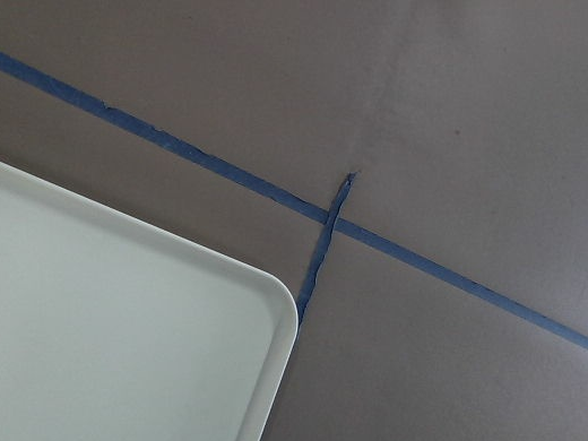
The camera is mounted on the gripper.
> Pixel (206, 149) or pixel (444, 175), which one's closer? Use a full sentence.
Pixel (444, 175) and pixel (206, 149) differ in depth, and the closer of them is pixel (206, 149).
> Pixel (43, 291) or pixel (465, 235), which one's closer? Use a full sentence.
Pixel (465, 235) and pixel (43, 291) differ in depth, and the closer of them is pixel (43, 291).
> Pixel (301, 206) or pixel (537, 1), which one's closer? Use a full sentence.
Pixel (537, 1) and pixel (301, 206) differ in depth, and the closer of them is pixel (301, 206).
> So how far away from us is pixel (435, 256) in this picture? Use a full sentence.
The camera is separated from pixel (435, 256) by 41.1 cm.
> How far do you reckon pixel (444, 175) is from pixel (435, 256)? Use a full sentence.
The vector from pixel (444, 175) to pixel (435, 256) has a length of 6.4 cm.
